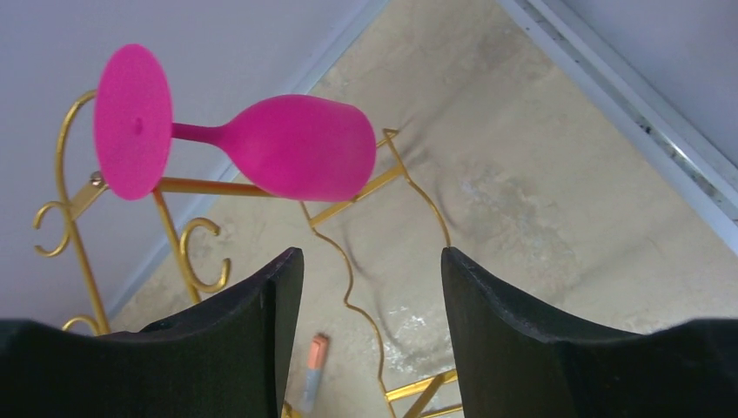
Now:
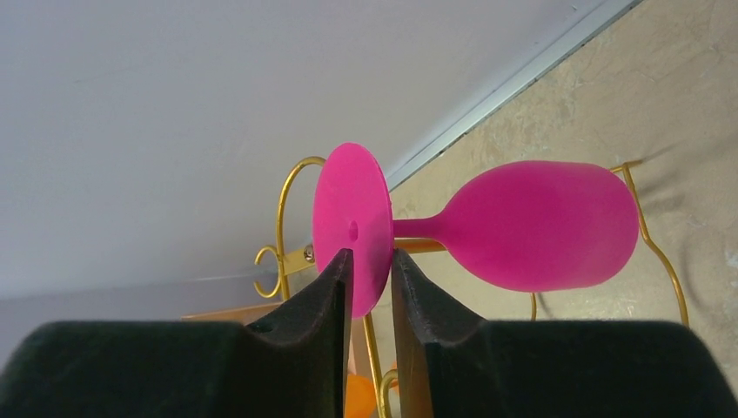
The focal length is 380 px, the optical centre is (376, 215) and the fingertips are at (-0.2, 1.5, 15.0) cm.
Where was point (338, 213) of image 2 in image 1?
[121, 110]
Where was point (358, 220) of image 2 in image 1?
[142, 117]
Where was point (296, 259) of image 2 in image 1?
[83, 196]
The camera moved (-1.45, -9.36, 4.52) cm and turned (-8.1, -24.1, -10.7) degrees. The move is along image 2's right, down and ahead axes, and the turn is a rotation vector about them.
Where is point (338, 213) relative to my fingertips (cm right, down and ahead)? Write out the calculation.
In image 1: (121, 110)
Lens distortion: small
With the camera's turn undone = (121, 110) rotated by (8.1, 24.1, 10.7) degrees = (328, 43)
Shift in y = 43 - 213 = -170 px
Pixels from centre = 43 - 215 = -172 px
Depth = (focal length · move down - pixels from centre · move ahead) / shift = (380 · (-9.36) - (-172) · 4.52) / (-170) = (-3556.8 - (-777.44)) / (-170) = -2779.36 / (-170) = 16.3 cm
Right of the camera = (x - centre x) · depth / focal length = (338 - 376) · 16.3 / 380 = -1.6 cm
Down from the camera = (y - centre y) · depth / focal length = (213 - 215) · 16.3 / 380 = -0.1 cm
Offset = (right, down, depth) - fingertips = (-1.6, -0.1, 16.3) - (-0.2, 1.5, 15.0) = (-1.4, -1.6, 1.3) cm
Between the fingers? no
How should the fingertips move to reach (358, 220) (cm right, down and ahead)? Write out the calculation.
In image 1: (142, 117)
Lens distortion: small
With the camera's turn undone = (142, 117) rotated by (8.1, 24.1, 10.7) degrees = (343, 50)
Shift in y = 50 - 220 = -170 px
Pixels from centre = 50 - 215 = -165 px
Depth = (focal length · move down - pixels from centre · move ahead) / shift = (380 · (-9.36) - (-165) · 4.52) / (-170) = (-3556.8 - (-745.8)) / (-170) = -2811 / (-170) = 16.5 cm
Right of the camera = (x - centre x) · depth / focal length = (358 - 376) · 16.5 / 380 = -0.8 cm
Down from the camera = (y - centre y) · depth / focal length = (220 - 215) · 16.5 / 380 = 0.2 cm
Offset = (right, down, depth) - fingertips = (-0.8, 0.2, 16.5) - (-0.2, 1.5, 15.0) = (-0.6, -1.3, 1.5) cm
Between the fingers? no
